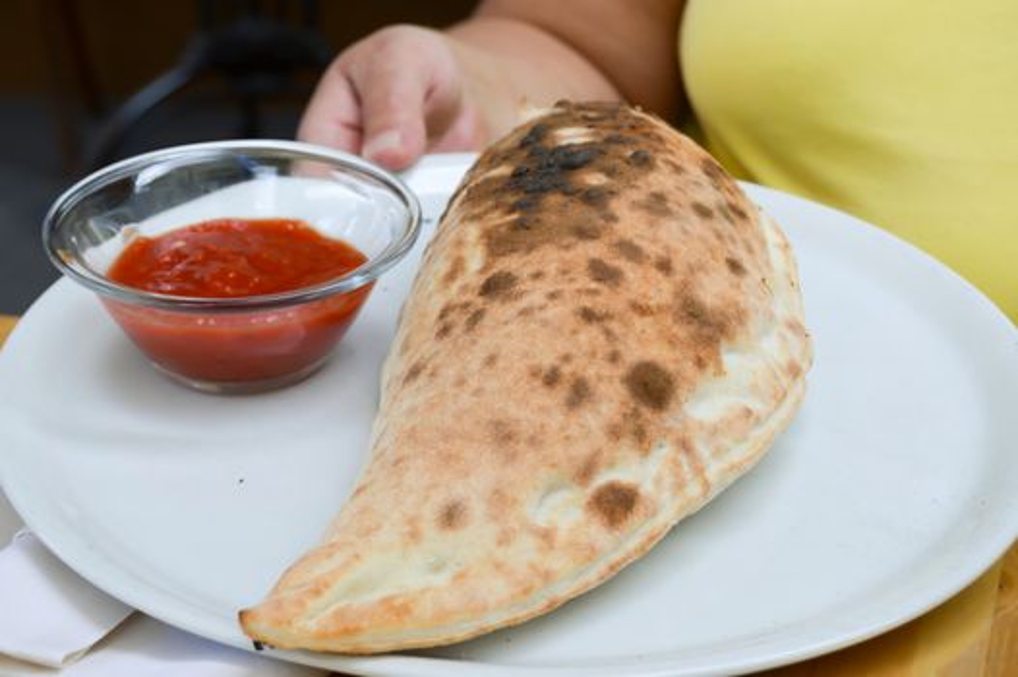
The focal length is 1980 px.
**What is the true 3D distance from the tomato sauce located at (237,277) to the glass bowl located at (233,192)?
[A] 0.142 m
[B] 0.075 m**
B

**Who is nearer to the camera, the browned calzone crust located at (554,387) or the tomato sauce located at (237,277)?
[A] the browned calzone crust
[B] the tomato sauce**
A

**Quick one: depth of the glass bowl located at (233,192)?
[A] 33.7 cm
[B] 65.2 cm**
B

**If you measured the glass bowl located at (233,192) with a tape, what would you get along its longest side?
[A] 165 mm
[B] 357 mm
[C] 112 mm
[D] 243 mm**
C

